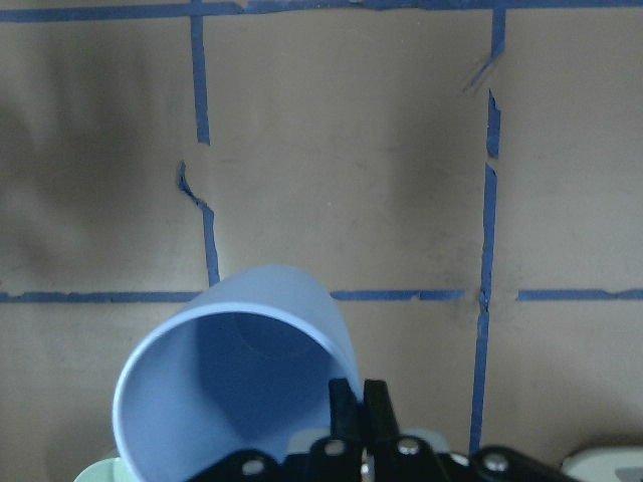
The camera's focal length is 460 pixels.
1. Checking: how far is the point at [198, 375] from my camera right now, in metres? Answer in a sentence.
Its depth is about 0.204 m.
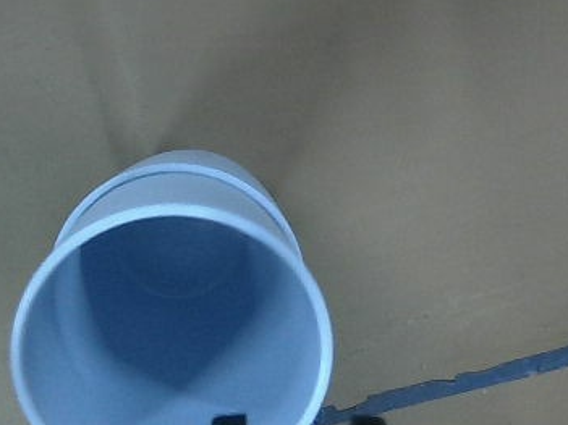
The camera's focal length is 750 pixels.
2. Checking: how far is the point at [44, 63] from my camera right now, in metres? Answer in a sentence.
Its depth is about 0.309 m.
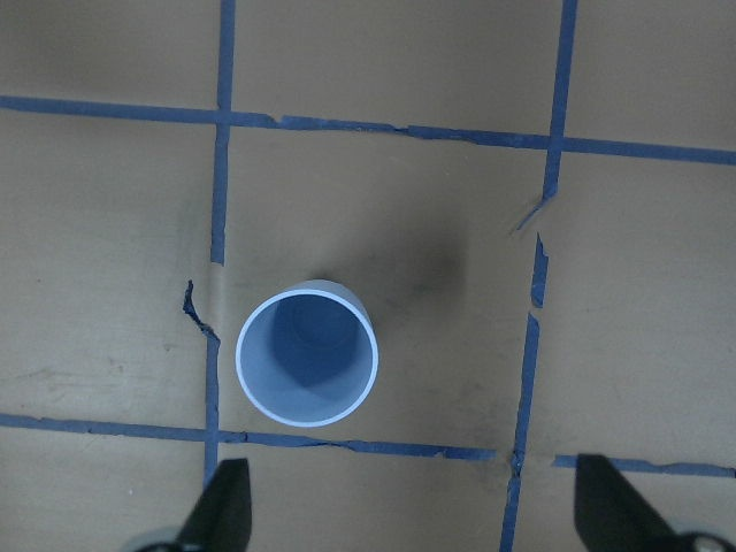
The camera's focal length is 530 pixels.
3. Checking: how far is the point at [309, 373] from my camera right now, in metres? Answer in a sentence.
Its depth is about 0.361 m.
